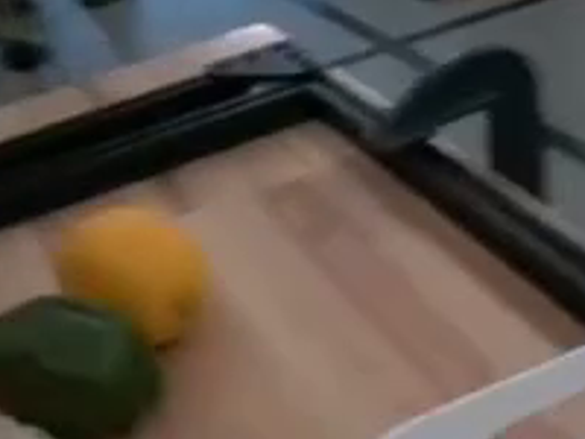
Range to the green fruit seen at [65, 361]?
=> 0.350 meters
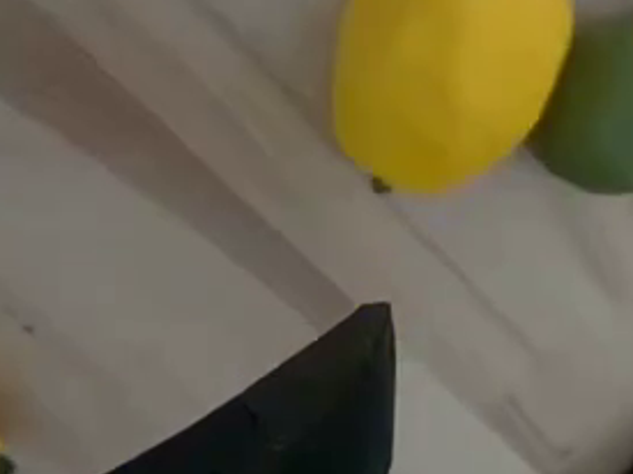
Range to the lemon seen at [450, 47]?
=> 0.149 meters
